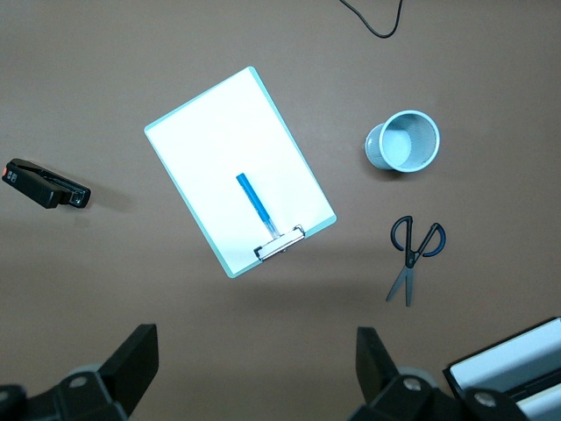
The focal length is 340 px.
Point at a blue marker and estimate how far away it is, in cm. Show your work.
Pixel: (242, 179)
Endpoints: (239, 175), (277, 238)
Apparent size = sqrt((277 - 239)^2 + (238 - 175)^2) = 74 px
Actual size: about 12.9 cm
Depth = focal length * actual size / apparent size = 340 * 12.9 / 74 = 59.3 cm
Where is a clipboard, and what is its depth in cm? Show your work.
Pixel: (229, 133)
Endpoints: (186, 204), (294, 142)
Apparent size = sqrt((294 - 186)^2 + (204 - 142)^2) = 125 px
Actual size: about 22.0 cm
Depth = focal length * actual size / apparent size = 340 * 22.0 / 125 = 59.8 cm
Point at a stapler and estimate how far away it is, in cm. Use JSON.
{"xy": [44, 186], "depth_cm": 52.2}
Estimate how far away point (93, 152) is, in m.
0.600
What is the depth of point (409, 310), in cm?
61.5
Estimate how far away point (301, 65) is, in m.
0.583
